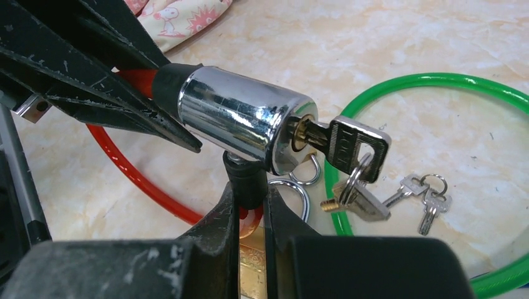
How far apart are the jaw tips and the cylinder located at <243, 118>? 0.080 metres
